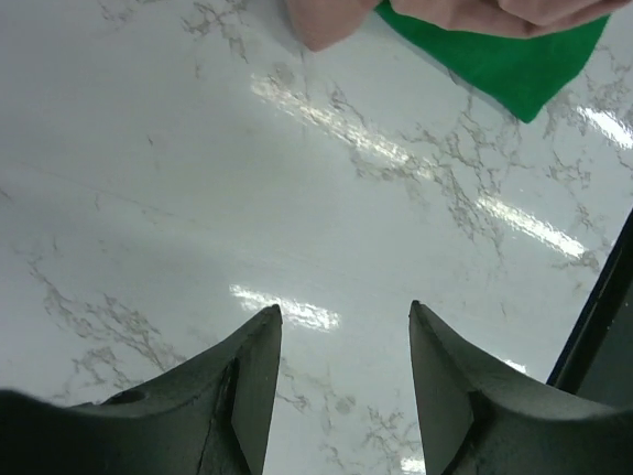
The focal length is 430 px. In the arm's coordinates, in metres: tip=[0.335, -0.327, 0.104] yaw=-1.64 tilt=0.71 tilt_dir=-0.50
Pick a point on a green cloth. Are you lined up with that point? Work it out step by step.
Green cloth: at (522, 73)
Spot straight below the gripper: (287, 256)
Gap right in the image ≈ 0.131 m
Gap up in the image ≈ 0.096 m
Image right, in the arm's axes = (cos(yaw), sin(yaw)) = (cos(-1.64), sin(-1.64)) = (-0.069, -0.998)
Image up, in the arm's axes = (-sin(yaw), cos(yaw)) = (0.998, -0.069)
Move = gap right · image right + gap up · image up = 0.131 · (-0.069, -0.998) + 0.096 · (0.998, -0.069) = (0.087, -0.137) m
New position = tip + move = (0.335, -0.327) + (0.087, -0.137) = (0.422, -0.464) m
Length of the move = √(0.087² + (-0.137)²) = 0.162 m
Lined up (within 0.02 m)? 0.162 ≥ 0.02, so no
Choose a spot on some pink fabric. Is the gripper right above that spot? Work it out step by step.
Pink fabric: at (324, 18)
Spot straight below the gripper: (287, 256)
Gap right in the image ≈ 0.015 m
Gap up in the image ≈ 0.112 m
Image right, in the arm's axes = (cos(yaw), sin(yaw)) = (cos(-1.64), sin(-1.64)) = (-0.069, -0.998)
Image up, in the arm's axes = (-sin(yaw), cos(yaw)) = (0.998, -0.069)
Move = gap right · image right + gap up · image up = 0.015 · (-0.069, -0.998) + 0.112 · (0.998, -0.069) = (0.111, -0.023) m
New position = tip + move = (0.335, -0.327) + (0.111, -0.023) = (0.446, -0.350) m
Length of the move = √(0.111² + (-0.023)²) = 0.113 m
Lined up (within 0.02 m)? 0.113 ≥ 0.02, so no
